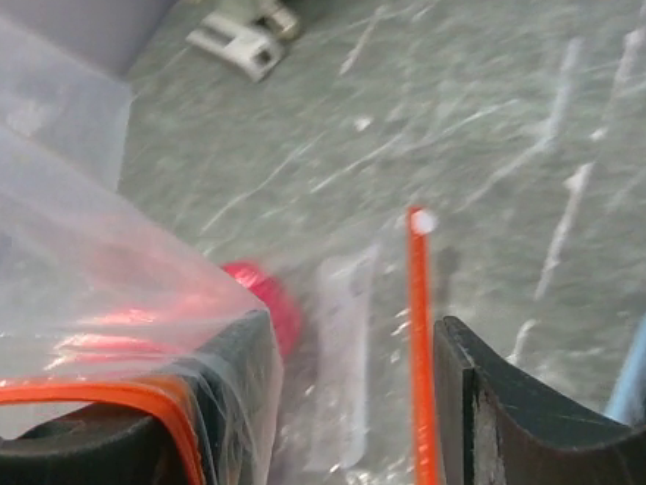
[request] Which is the more faraway one, pixel x=279, y=290 or pixel x=169, y=232?
[reply] pixel x=169, y=232
[request] So how far away from us is pixel x=555, y=149 in this picture? (in mm) Digits only.
[reply] 378
[request] Tell me the distance between the camera and pixel x=334, y=307. (in mm) Digits only.
[reply] 399
